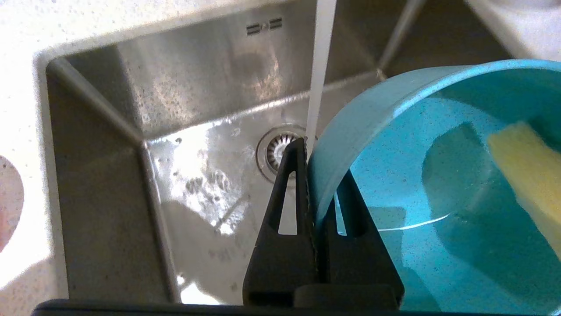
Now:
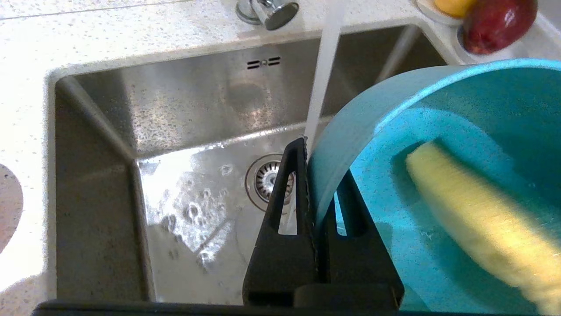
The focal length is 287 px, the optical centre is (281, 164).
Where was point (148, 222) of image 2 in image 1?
[161, 203]
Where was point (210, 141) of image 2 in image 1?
[217, 116]
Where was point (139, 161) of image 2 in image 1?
[147, 142]
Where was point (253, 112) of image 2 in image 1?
[259, 83]
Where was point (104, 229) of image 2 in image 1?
[114, 214]
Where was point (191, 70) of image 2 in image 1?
[186, 41]
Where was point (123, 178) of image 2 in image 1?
[132, 161]
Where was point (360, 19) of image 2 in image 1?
out of view
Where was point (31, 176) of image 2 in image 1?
[29, 165]
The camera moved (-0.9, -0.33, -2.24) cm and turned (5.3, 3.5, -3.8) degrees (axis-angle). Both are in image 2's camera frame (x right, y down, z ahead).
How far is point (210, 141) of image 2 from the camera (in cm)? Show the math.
In image 1: (217, 116)
Lens distortion: small
Corrected for the turn = (217, 116) rotated by (-5.3, -3.5, 3.8) degrees = (202, 138)
Parallax in x = 202 - 210 = -8 px, too small to triangulate
Estimated depth ≈ 51.3 cm
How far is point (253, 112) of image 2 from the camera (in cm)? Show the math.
In image 1: (259, 83)
Lens distortion: small
Corrected for the turn = (259, 83) rotated by (-5.3, -3.5, 3.8) degrees = (246, 109)
Parallax in x = 246 - 253 = -7 px, too small to triangulate
Estimated depth ≈ 48.3 cm
